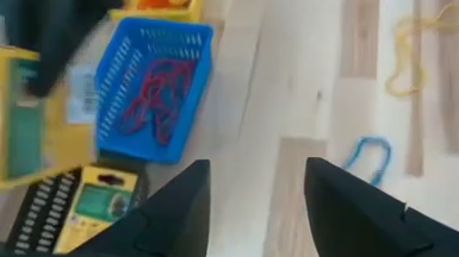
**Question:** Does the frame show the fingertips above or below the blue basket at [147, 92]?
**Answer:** below

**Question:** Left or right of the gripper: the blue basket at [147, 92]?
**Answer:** left

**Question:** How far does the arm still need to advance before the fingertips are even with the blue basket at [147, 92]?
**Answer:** roughly 32.9 cm

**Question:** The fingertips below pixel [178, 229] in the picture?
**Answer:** no

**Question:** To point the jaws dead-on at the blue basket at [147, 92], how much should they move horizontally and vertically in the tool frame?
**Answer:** 10.3 cm to the left, 7.9 cm down

